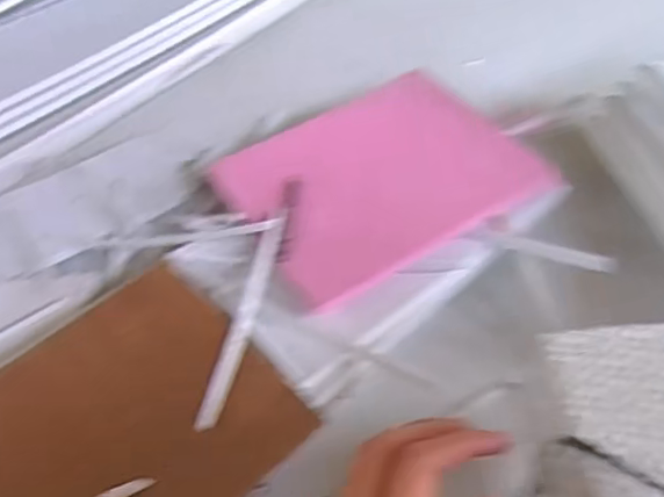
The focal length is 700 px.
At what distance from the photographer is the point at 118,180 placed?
29.73 inches

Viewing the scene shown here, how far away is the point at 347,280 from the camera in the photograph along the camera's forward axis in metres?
0.63

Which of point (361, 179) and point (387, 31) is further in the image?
point (387, 31)

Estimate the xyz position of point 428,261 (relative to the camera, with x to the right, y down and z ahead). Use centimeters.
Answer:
(9.0, 1.2, 64.6)

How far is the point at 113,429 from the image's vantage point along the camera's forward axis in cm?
57.2

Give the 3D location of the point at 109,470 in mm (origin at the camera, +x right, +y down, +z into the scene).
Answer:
(-178, 178, 560)

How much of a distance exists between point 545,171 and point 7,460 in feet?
1.77

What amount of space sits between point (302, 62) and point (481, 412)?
1.774ft

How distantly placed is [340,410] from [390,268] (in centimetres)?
14.9

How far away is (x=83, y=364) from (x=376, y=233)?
0.930ft

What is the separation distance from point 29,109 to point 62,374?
50.2 cm

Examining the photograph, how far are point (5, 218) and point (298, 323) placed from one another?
14.53 inches

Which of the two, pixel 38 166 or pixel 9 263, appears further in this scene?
pixel 38 166

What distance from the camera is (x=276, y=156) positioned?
694mm

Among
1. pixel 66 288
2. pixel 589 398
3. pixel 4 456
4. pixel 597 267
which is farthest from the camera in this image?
pixel 66 288

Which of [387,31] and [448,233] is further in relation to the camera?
[387,31]

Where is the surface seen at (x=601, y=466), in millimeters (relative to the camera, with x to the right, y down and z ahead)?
(134, 108, 347)

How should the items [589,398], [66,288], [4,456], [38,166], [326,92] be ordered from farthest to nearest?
[326,92]
[38,166]
[66,288]
[4,456]
[589,398]

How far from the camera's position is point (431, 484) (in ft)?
0.91

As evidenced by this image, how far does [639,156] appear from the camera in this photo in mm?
655

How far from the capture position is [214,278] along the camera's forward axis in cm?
64.1

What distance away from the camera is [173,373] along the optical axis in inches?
23.61

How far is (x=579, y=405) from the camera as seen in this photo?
1.202 ft
